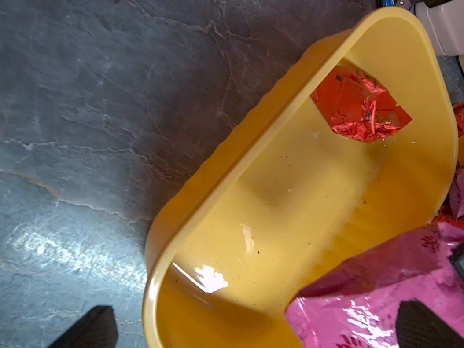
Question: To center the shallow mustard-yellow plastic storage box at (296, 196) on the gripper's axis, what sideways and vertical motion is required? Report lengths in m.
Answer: right by 0.033 metres, down by 0.057 metres

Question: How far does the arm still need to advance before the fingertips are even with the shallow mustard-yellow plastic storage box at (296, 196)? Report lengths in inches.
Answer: 5.6 inches

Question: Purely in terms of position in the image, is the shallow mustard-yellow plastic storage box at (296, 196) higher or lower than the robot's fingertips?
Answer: higher

